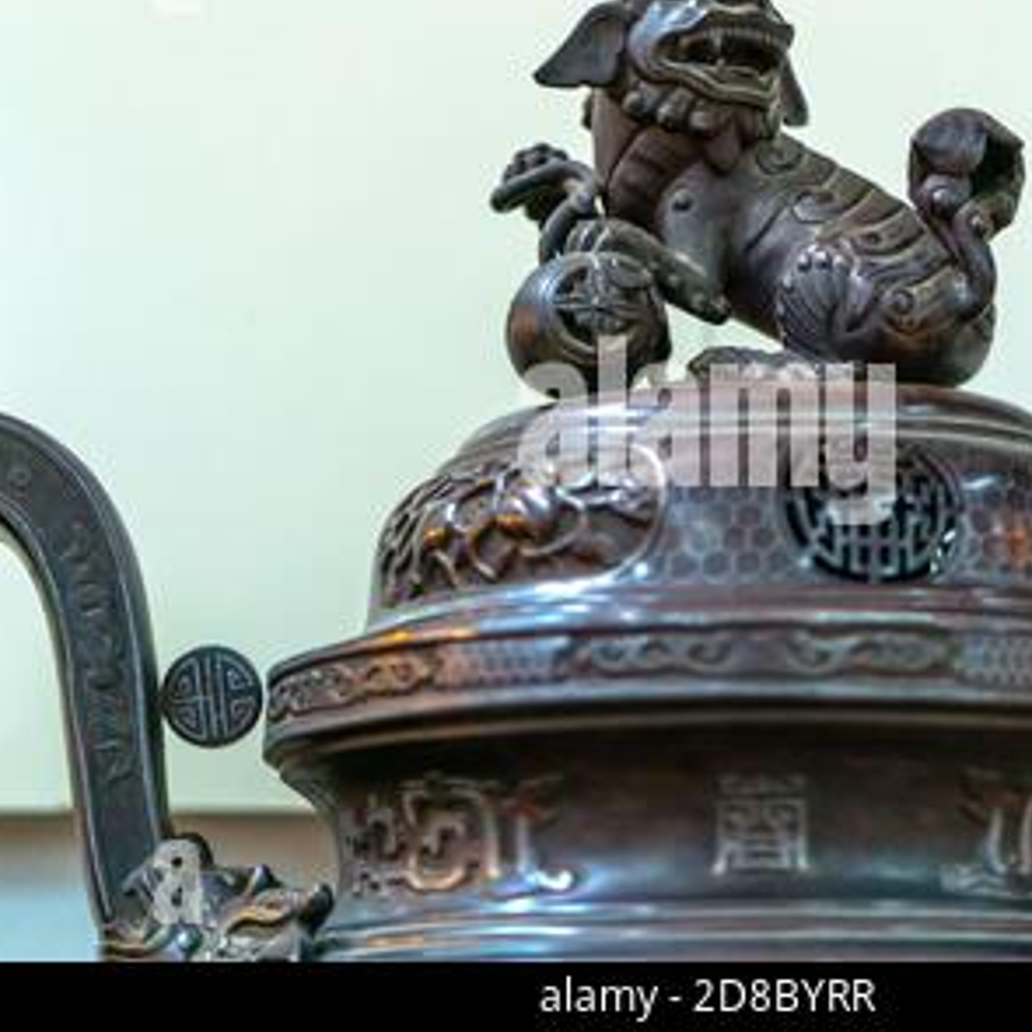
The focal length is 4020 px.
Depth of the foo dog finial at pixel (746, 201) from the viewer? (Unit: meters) 1.62
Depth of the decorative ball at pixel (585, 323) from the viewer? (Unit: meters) 1.54
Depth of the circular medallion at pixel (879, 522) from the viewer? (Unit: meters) 1.46
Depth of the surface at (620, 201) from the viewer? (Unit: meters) 1.63
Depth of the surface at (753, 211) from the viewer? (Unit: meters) 1.61
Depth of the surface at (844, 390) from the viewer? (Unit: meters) 1.51
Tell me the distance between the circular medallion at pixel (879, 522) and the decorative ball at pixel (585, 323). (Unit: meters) 0.15
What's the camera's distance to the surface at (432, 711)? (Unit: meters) 1.46
